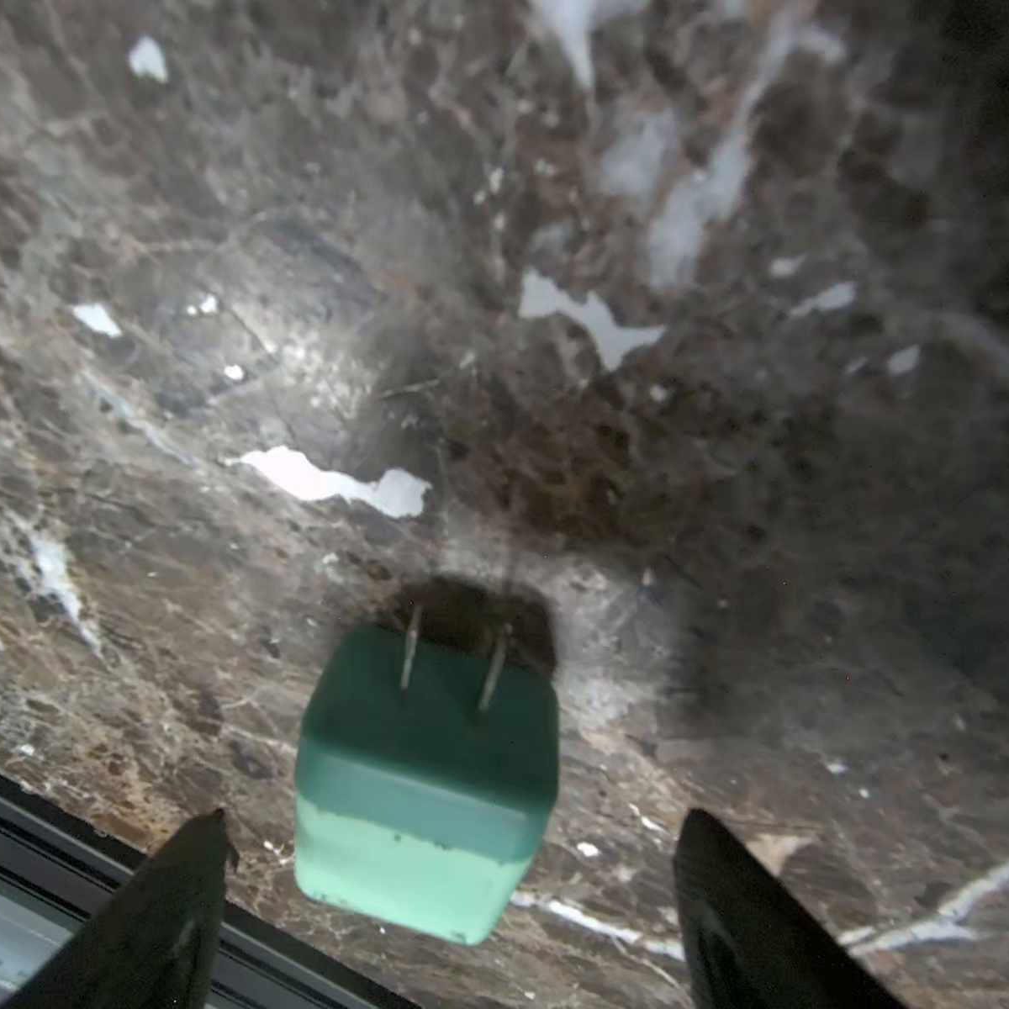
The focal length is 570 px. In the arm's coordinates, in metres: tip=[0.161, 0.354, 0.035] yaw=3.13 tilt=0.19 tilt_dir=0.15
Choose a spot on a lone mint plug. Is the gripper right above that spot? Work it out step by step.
Lone mint plug: pixel (427, 750)
Where the gripper would land: (443, 835)
Gap right in the picture: about -0.003 m
Gap up in the picture: about 0.019 m
Picture right, in the arm's axes = (cos(yaw), sin(yaw)) = (cos(3.13), sin(3.13)) = (-1.000, 0.012)
Picture up, in the arm's axes = (-sin(yaw), cos(yaw)) = (-0.012, -1.000)
Move = gap right * picture right + gap up * picture up = -0.003 * (-1.000, 0.012) + 0.019 * (-0.012, -1.000) = (0.003, -0.019) m
Target = tip + move = (0.161, 0.354) + (0.003, -0.019) = (0.164, 0.335) m
Length of the move = sqrt(0.003^2 + (-0.019)^2) = 0.019 m
Lined up (within 0.02 m)? 0.019 < 0.02, so yes
